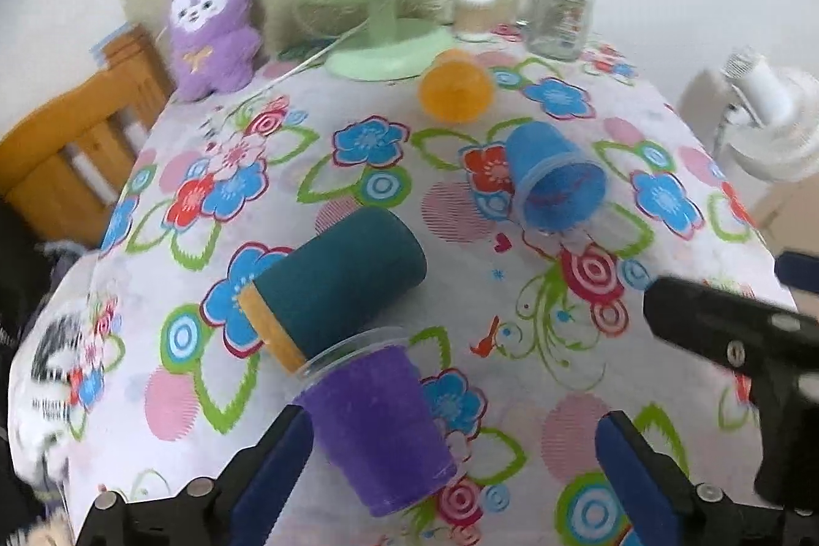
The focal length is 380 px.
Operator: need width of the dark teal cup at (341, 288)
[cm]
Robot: Approx. 6 cm.
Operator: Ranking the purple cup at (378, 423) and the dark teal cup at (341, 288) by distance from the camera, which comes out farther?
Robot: The dark teal cup.
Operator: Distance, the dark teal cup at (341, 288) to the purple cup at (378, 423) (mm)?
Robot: Approx. 80 mm.
